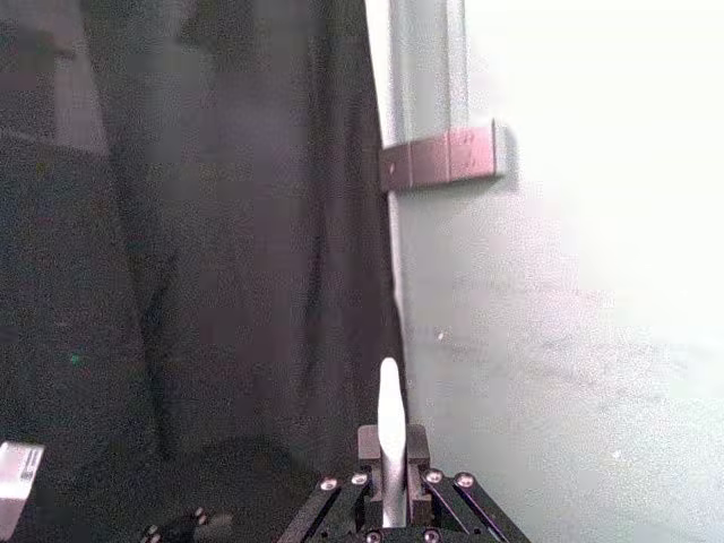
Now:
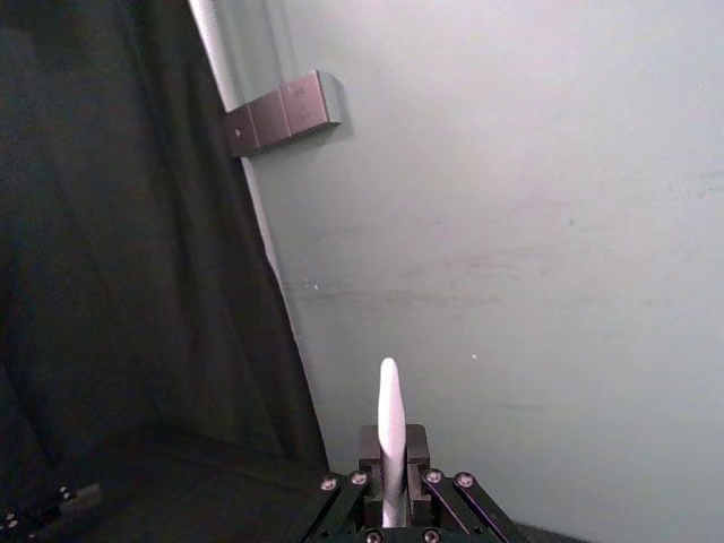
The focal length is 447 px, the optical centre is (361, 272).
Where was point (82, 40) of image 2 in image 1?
[269, 67]
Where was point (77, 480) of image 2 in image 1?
[186, 482]
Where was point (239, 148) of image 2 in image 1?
[389, 183]
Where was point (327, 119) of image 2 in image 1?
[493, 170]
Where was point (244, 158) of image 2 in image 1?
[391, 193]
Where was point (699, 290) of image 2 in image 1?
out of view
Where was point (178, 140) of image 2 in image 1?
[332, 169]
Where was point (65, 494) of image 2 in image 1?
[200, 518]
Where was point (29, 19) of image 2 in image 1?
[231, 47]
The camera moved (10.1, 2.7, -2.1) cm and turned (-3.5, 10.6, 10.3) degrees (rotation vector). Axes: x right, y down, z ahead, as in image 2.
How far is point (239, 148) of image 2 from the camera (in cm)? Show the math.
Same point in image 1: (389, 183)
Lens distortion: small
Without the rotation = (389, 183) rotated by (3.5, -10.6, -10.3) degrees = (287, 157)
Shift in x = 287 - 239 = 48 px
Pixels from centre = 287 - 361 = -74 px
Depth = (focal length * move right - pixels from centre * move ahead) / shift = (447 * 10.1 - (-74) * (-2.1)) / 48 = (4514.7 - 155.4) / 48 = 4359.3 / 48 = 90.8 cm
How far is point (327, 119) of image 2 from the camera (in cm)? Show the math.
Same point in image 1: (493, 170)
Lens distortion: small
Without the rotation = (493, 170) rotated by (3.5, -10.6, -10.3) degrees = (387, 130)
Shift in x = 387 - 327 = 60 px
Pixels from centre = 387 - 361 = 26 px
Depth = (focal length * move right - pixels from centre * move ahead) / shift = (447 * 10.1 - 26 * (-2.1)) / 60 = (4514.7 - (-54.6)) / 60 = 4569.3 / 60 = 76.2 cm
